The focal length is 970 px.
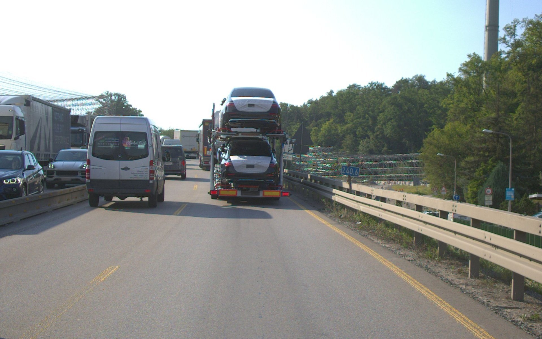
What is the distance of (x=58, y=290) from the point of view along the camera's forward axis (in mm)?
10807

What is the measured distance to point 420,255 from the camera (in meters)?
15.0

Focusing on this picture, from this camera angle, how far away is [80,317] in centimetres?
903

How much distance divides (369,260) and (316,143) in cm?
3247

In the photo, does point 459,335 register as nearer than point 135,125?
Yes

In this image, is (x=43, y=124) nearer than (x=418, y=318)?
No

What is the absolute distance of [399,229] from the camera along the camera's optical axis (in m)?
19.1

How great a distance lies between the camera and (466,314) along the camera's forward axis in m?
9.35

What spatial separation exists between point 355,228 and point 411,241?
388cm

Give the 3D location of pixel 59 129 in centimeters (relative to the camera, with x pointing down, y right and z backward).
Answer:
(-183, -1055, -4856)

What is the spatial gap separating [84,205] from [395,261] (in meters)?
15.4

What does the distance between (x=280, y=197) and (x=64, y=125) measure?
2312 centimetres

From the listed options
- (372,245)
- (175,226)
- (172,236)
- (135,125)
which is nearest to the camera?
(372,245)

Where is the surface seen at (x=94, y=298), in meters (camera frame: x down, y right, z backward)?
(1.37, -1.82, -10.13)

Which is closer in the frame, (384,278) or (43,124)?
(384,278)

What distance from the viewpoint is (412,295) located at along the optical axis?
34.7 ft

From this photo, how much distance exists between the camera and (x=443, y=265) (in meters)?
13.8

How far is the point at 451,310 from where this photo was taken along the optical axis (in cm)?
954

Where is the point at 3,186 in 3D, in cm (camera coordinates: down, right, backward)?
(55, -709, -2584)

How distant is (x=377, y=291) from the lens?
10852 millimetres

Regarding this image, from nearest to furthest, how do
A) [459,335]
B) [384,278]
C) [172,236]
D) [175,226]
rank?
[459,335] → [384,278] → [172,236] → [175,226]

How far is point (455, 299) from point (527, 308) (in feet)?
2.43

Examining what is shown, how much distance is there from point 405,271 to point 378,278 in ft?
2.83
